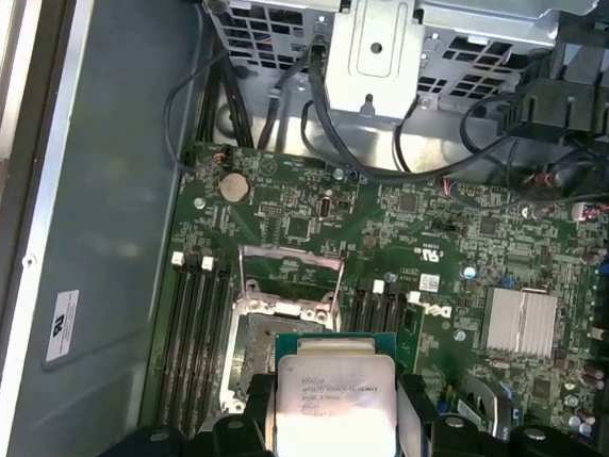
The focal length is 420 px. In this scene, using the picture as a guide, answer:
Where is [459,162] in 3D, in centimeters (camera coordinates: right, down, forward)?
(10.5, -4.5, 28.5)

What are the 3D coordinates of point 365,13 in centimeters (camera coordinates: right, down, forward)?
(3.3, -11.4, 22.2)

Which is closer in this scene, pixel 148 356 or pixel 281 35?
pixel 281 35

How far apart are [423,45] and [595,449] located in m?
0.287

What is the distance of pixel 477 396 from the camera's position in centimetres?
24.6

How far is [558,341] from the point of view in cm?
28.9

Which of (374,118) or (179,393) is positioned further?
(179,393)

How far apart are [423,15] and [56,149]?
19.0 cm

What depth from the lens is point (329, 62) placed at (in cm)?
22.1

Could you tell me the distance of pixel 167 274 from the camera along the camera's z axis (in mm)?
298

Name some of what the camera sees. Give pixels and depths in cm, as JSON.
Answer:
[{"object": "metal drive cage", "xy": [399, 30], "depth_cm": 22.1}]

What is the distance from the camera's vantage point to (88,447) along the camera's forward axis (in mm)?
238

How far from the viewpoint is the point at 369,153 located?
0.313 meters

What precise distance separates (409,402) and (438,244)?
0.182m

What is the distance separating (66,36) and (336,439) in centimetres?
17.7

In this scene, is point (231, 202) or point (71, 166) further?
point (231, 202)

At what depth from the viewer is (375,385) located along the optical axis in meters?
0.151

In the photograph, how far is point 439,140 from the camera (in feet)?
1.026
